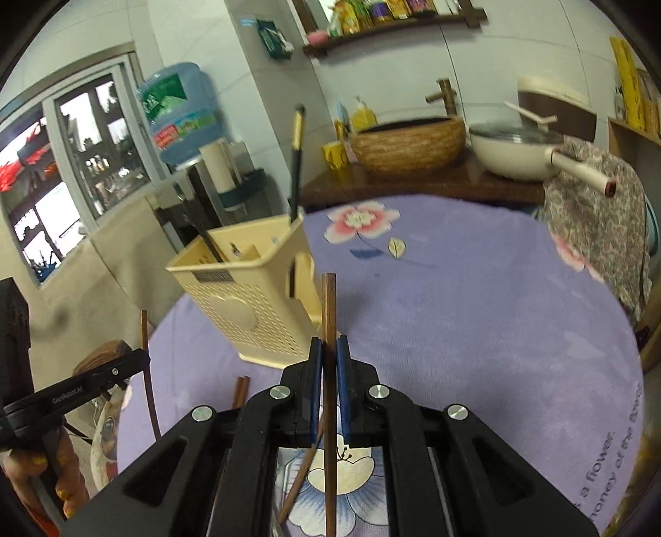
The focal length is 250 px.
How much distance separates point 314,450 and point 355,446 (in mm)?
166

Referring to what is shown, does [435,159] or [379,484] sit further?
[435,159]

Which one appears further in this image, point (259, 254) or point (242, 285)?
point (259, 254)

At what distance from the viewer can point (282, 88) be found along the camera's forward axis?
2.428ft

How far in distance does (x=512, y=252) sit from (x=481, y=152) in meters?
0.378

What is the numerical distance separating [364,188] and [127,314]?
1.011 m

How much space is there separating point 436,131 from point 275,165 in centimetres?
56.9

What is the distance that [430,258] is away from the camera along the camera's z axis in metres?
0.354

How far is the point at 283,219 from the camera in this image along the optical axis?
0.732ft

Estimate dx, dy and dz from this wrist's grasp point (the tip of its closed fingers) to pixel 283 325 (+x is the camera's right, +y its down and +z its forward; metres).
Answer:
(-0.042, 0.004, 0.087)

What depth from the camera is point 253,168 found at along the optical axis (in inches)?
35.10

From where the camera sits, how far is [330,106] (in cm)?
97.1

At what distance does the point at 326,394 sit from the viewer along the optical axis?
11.5 centimetres

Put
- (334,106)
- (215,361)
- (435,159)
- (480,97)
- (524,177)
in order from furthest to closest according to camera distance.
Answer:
(334,106) > (480,97) > (435,159) > (524,177) > (215,361)

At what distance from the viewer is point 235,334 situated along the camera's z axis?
0.271 metres

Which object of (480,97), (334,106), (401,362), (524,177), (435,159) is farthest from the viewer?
(334,106)

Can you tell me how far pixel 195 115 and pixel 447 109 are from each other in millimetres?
895

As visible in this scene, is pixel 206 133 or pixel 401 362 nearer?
pixel 401 362

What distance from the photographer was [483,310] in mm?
248

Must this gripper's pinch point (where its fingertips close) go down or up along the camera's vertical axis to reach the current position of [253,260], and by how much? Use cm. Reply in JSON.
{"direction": "up", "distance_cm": 5.5}

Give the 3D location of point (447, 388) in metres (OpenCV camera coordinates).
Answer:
(0.108, 0.101, 0.200)

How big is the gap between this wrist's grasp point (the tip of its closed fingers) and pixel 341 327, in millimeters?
180

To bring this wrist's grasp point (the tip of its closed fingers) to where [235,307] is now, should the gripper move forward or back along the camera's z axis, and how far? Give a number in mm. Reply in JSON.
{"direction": "forward", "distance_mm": 89}

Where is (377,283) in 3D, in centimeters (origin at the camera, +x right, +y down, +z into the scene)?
(6.6, 0.7, 35.0)

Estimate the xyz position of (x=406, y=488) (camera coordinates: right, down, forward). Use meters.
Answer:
(0.016, 0.045, 0.038)

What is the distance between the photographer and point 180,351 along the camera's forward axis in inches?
13.92

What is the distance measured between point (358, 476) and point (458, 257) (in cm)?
30.3
